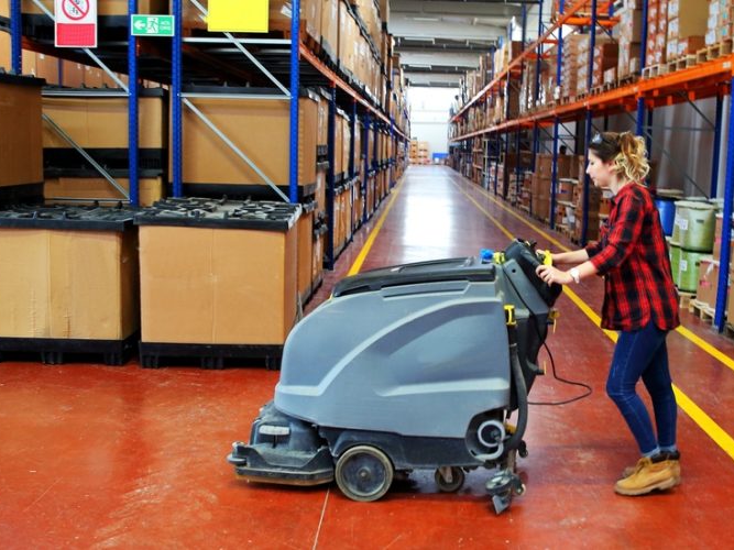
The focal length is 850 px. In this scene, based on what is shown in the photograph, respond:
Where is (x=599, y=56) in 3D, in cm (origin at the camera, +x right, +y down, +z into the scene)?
(346, -326, 1249)

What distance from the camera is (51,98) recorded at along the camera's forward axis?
7.26m

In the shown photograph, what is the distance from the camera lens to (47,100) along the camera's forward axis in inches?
285

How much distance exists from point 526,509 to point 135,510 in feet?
5.51

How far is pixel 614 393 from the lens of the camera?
150 inches

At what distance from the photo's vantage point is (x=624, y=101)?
38.4 ft

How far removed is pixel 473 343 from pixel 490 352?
0.08 meters

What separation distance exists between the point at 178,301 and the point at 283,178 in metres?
1.85

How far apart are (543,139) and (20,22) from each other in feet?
57.7

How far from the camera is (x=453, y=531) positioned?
11.6ft

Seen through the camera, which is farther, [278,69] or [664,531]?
[278,69]

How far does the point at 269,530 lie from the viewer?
355 cm

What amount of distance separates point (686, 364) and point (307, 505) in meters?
3.73

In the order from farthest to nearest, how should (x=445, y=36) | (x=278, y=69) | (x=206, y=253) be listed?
(x=445, y=36)
(x=278, y=69)
(x=206, y=253)

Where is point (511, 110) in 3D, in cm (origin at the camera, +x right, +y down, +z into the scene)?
(373, -425, 2181)

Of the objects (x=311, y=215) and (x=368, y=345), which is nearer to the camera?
(x=368, y=345)

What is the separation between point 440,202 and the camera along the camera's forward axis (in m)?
22.6

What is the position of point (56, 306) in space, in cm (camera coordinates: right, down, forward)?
(-208, 21, 601)

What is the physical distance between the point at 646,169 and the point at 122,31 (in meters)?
5.10

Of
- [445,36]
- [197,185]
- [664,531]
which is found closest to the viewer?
[664,531]

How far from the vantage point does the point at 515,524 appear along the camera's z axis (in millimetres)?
3613

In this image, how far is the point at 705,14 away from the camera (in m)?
8.41
